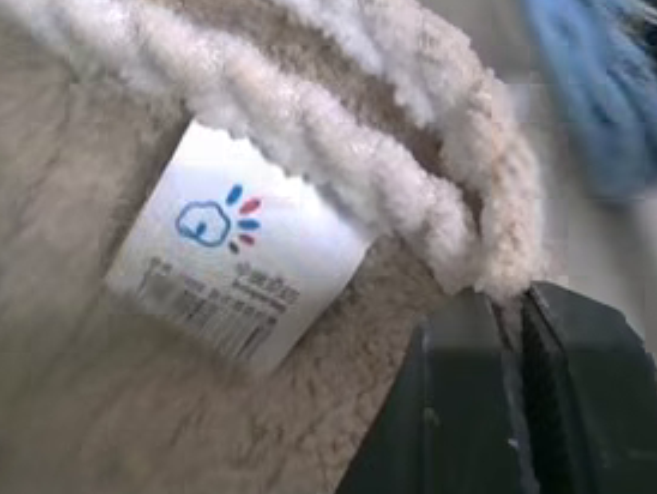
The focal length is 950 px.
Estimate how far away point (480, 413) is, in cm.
7.3
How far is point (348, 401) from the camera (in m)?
0.125
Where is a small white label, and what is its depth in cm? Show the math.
Position in the image: (236, 245)
Endpoints: (149, 199), (329, 305)
Size in pixels = √((329 − 149)² + (305 − 199)²) = 209 px
Real size ≈ 2.6 cm
Depth = focal length × real size ÷ size in pixels = 950 × 2.6 ÷ 209 = 11.8 cm
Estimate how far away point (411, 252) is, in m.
0.110
